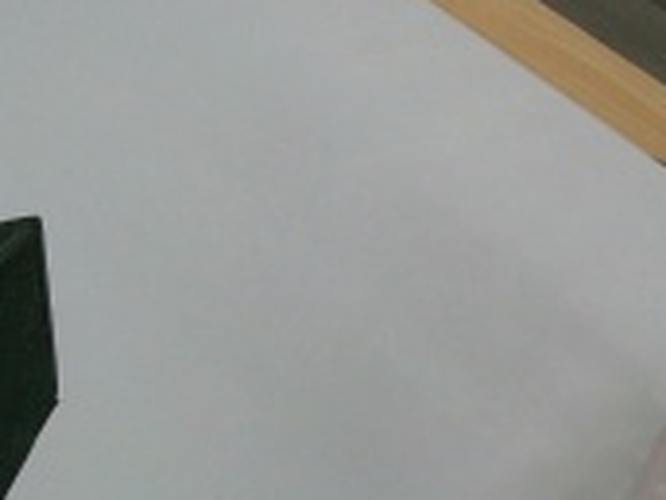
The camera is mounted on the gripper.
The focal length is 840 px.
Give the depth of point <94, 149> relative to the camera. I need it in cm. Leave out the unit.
36.9
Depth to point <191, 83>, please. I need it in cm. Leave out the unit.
40.3
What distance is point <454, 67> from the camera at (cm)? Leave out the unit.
45.1
